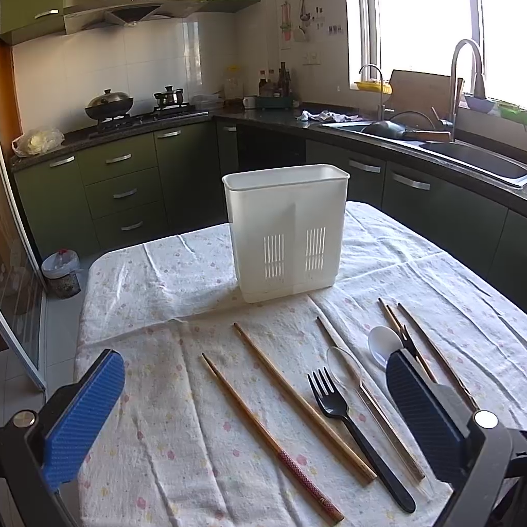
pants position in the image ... Can't see any pants.
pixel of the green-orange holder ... Not in this picture.
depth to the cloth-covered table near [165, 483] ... 21.5 cm.
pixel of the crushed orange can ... Not found.
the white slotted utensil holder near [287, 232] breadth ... 14.0 cm.
